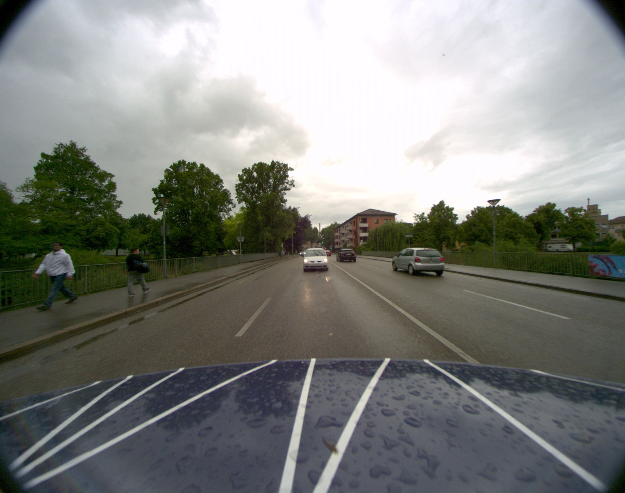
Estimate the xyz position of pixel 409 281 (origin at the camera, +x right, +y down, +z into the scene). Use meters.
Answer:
(4.45, 1.51, 10.18)

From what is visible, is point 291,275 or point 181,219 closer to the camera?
point 291,275

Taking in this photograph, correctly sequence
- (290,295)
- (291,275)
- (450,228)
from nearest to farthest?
(290,295), (291,275), (450,228)

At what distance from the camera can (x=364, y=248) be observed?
50613 mm

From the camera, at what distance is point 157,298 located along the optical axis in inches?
292

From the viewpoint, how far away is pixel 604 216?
222ft

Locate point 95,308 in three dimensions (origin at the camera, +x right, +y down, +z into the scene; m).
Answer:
(-6.12, 1.67, 6.16)

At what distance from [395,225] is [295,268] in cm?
3643

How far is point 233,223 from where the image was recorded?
6247 cm

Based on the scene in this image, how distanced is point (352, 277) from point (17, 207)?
58101mm

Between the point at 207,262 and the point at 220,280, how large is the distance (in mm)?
5613

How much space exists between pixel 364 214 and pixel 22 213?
232ft

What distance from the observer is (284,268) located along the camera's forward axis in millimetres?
18518

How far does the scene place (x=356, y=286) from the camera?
9028 millimetres

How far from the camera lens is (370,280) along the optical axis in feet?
34.8

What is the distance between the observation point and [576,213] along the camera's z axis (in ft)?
189

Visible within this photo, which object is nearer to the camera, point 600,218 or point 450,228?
point 450,228

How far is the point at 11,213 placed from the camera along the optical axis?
124 feet

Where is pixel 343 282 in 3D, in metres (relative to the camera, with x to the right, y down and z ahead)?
(1.32, 1.53, 9.89)

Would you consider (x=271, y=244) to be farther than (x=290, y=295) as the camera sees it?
Yes

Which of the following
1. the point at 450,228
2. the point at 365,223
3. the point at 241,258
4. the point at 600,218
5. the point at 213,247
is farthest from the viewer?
the point at 600,218

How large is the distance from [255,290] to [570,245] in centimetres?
10061

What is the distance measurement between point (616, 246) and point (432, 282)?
64.8 metres
